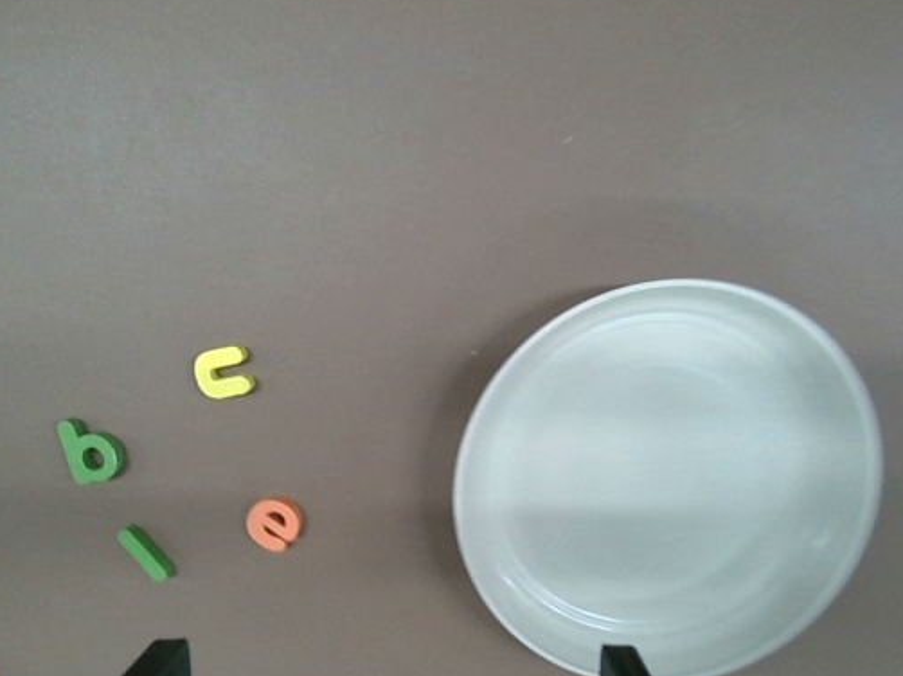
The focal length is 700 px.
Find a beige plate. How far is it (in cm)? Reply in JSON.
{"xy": [668, 479], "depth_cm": 34.2}
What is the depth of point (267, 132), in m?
0.31
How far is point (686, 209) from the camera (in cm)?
32.0
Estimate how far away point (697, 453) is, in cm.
33.9
